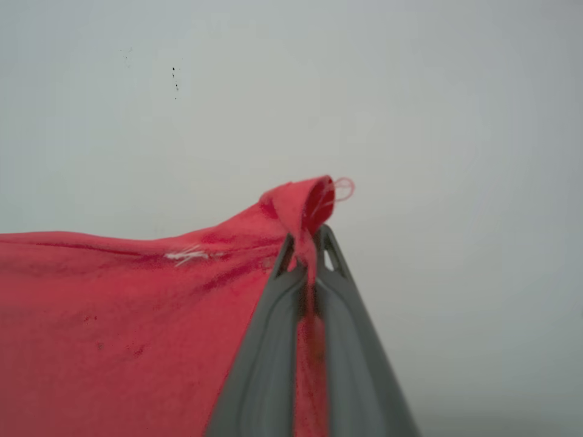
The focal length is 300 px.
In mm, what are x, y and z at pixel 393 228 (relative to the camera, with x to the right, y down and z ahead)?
(159, 15, 457)

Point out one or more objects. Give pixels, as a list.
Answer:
- jersey (101, 315)

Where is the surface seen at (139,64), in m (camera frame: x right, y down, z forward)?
(-0.254, -0.258, 0.502)

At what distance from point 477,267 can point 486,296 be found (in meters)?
0.050

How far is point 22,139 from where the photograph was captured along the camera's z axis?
61.5cm

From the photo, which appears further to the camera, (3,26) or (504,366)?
(3,26)

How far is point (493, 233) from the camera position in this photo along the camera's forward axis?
0.419 metres

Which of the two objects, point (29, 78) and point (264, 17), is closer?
point (264, 17)

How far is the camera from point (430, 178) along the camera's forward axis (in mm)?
425

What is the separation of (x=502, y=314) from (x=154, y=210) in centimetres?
61.9

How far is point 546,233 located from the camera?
1.311 ft

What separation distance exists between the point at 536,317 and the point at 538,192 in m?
0.195

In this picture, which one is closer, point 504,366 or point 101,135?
point 504,366

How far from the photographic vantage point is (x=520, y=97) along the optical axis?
0.369m

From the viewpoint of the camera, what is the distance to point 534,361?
44.7 cm

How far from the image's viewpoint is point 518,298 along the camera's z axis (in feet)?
1.414

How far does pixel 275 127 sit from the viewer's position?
46.8 cm

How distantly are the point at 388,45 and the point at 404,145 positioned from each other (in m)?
0.137
